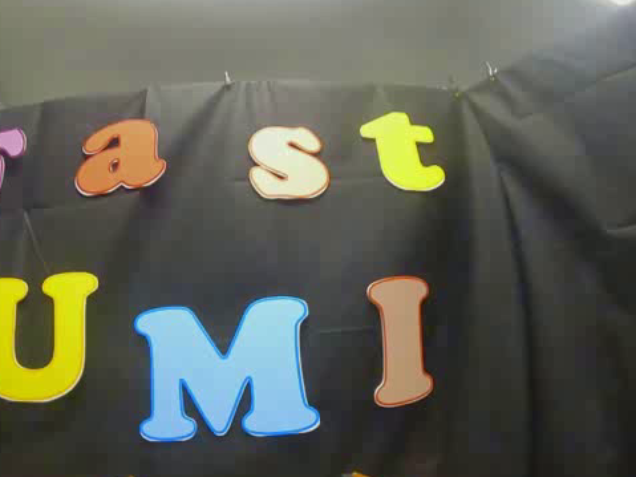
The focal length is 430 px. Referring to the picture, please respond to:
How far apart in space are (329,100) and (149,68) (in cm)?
125.9

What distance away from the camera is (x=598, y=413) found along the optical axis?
69.6cm

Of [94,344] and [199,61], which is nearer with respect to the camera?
[94,344]

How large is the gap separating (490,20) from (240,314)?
1.91 metres

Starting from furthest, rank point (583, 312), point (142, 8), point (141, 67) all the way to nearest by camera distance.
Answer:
point (141, 67), point (142, 8), point (583, 312)

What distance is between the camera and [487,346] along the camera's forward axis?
0.88 m

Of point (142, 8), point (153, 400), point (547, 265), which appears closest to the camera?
point (153, 400)

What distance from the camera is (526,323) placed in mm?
883

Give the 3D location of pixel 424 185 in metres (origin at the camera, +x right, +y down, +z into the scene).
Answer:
(0.252, -0.149, 1.007)

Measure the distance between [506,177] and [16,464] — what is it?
52.59 inches

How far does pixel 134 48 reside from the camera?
5.626ft

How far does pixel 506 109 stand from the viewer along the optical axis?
1056 millimetres

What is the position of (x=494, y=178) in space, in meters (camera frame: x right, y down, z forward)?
(0.439, -0.183, 1.017)

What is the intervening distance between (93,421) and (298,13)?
73.86 inches

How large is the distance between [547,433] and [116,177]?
1.13 metres

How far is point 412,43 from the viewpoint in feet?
6.16

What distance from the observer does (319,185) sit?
94.3 centimetres

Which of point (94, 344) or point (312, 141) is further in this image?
point (312, 141)

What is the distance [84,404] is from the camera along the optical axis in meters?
0.68

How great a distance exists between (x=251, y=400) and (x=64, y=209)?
1.954 ft

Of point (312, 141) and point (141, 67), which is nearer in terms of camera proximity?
point (312, 141)

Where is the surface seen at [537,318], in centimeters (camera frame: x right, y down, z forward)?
(49.2, 17.6, 86.7)

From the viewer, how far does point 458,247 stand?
38.82 inches
